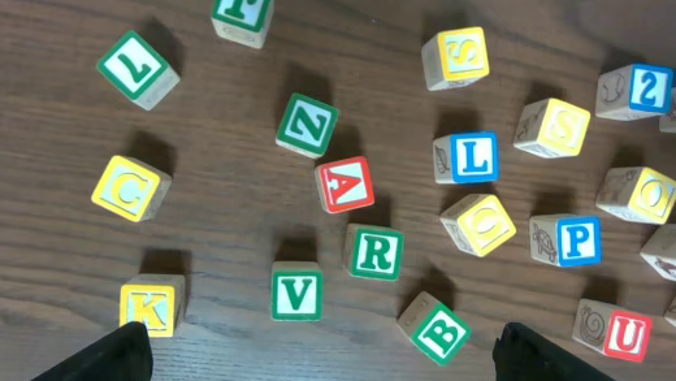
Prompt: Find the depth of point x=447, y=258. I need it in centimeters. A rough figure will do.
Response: Estimated at 29 centimeters.

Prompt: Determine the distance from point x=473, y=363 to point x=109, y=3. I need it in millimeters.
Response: Looks like 341 millimeters.

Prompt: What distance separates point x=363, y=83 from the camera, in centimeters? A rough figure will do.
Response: Estimated at 28 centimeters.

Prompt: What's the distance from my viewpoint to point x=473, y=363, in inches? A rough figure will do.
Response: Approximately 12 inches.

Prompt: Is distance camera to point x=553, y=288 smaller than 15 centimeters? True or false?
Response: False

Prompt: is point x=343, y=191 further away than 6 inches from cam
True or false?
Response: True

